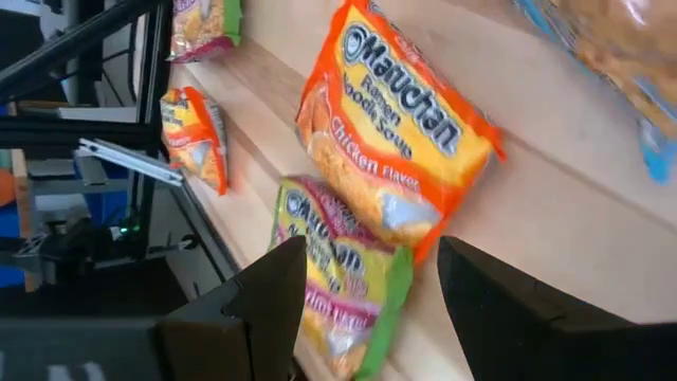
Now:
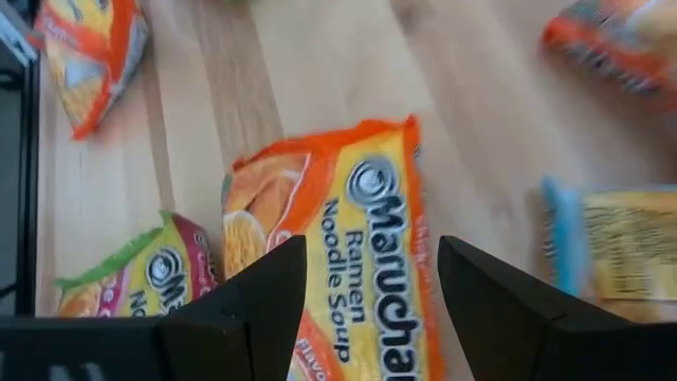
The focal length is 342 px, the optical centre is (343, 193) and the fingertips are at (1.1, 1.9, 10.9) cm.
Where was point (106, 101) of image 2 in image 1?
[222, 160]
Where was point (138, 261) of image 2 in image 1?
[281, 211]
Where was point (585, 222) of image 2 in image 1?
out of view
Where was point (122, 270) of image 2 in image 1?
[277, 222]
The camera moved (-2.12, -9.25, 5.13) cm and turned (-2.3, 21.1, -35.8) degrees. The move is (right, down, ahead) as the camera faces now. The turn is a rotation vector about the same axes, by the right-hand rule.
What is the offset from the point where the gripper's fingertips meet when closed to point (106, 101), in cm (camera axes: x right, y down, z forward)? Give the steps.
Same point in image 1: (222, 160)
Lens distortion: small
Without the rotation = (222, 160) rotated by (2.3, -21.1, 35.8) degrees = (120, 15)
Shift in y = 15 - 101 = -86 px
Pixels from centre = 15 - 193 = -178 px
Depth = (focal length * move down - pixels from centre * move ahead) / shift = (342 * (-9.25) - (-178) * 5.13) / (-86) = (-3163.5 - (-913.14)) / (-86) = -2250.36 / (-86) = 26.2 cm
Right of the camera ≈ -18.4 cm
Down from the camera ≈ -7.2 cm
Offset = (right, down, depth) - fingertips = (-18.4, -7.2, 26.2) - (1.1, 1.9, 10.9) = (-19.5, -9.1, 15.3) cm
Between the fingers? no
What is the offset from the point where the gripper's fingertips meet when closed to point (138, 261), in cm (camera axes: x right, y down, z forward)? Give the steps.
Same point in image 1: (281, 211)
Lens distortion: small
Without the rotation = (281, 211) rotated by (2.3, -21.1, 35.8) degrees = (149, 112)
Shift in y = 112 - 261 = -149 px
Pixels from centre = 112 - 193 = -81 px
Depth = (focal length * move down - pixels from centre * move ahead) / shift = (342 * (-9.25) - (-81) * 5.13) / (-149) = (-3163.5 - (-415.53)) / (-149) = -2747.97 / (-149) = 18.4 cm
Right of the camera ≈ -11.2 cm
Down from the camera ≈ 3.7 cm
Offset = (right, down, depth) - fingertips = (-11.2, 3.7, 18.4) - (1.1, 1.9, 10.9) = (-12.3, 1.8, 7.5) cm
Between the fingers? no
